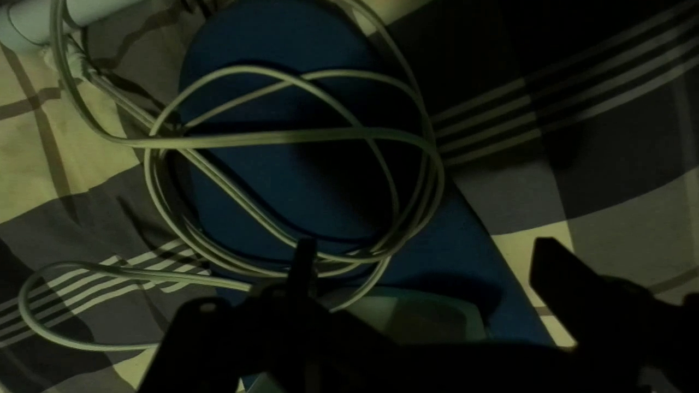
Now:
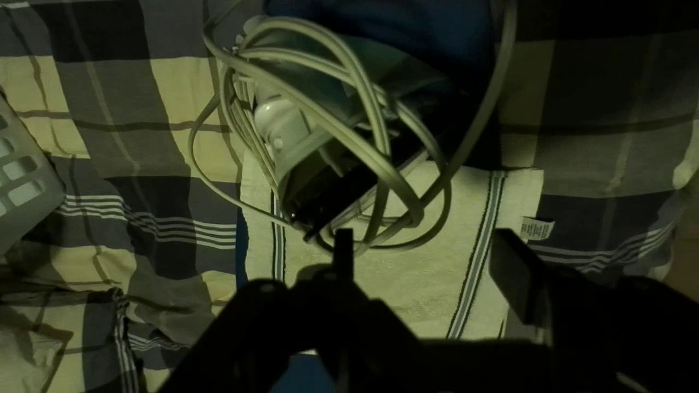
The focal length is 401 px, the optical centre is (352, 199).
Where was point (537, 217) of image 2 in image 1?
out of view
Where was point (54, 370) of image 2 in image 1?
out of view
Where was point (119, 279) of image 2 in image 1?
out of view
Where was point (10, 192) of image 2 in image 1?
out of view
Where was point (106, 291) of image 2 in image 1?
out of view
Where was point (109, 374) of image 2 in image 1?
out of view
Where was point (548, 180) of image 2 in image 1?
hidden
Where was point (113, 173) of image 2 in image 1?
out of view
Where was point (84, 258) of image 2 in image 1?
out of view
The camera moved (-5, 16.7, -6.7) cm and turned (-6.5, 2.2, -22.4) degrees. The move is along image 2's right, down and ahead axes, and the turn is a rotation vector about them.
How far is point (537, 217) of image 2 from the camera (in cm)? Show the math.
In image 1: out of view, so can't triangulate
Depth ≈ 39.4 cm
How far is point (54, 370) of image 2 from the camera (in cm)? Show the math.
In image 1: out of view, so can't triangulate
Depth ≈ 66.8 cm
